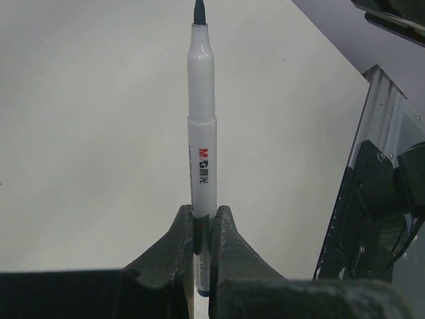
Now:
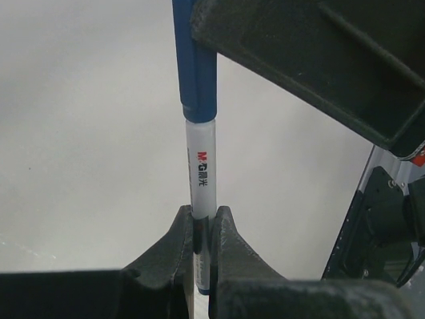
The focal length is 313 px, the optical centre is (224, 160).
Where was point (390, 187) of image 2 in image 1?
[379, 160]
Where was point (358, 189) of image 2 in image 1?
[348, 165]
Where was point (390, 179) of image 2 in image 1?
[378, 152]
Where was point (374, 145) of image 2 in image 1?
[360, 118]
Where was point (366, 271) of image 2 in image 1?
[362, 247]
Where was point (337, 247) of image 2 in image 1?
[331, 226]
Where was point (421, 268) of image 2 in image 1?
[415, 237]
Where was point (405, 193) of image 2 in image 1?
[395, 165]
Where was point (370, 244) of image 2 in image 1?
[364, 219]
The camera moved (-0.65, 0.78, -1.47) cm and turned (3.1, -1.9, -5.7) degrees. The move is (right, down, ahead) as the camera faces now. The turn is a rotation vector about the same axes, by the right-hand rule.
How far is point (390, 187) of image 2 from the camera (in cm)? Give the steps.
In image 1: (379, 160)
Lens distortion: small
With the camera's turn undone = (379, 160) rotated by (-3.1, 1.9, 5.7) degrees = (391, 193)
Parallax in y = 193 - 187 = 6 px, too small to triangulate
Depth: about 51.0 cm
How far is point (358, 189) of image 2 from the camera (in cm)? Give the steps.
In image 1: (348, 165)
Lens distortion: small
With the camera's turn undone = (348, 165) rotated by (-3.1, 1.9, 5.7) degrees = (359, 195)
Parallax in y = 195 - 189 = 6 px, too small to triangulate
Depth: about 48.1 cm
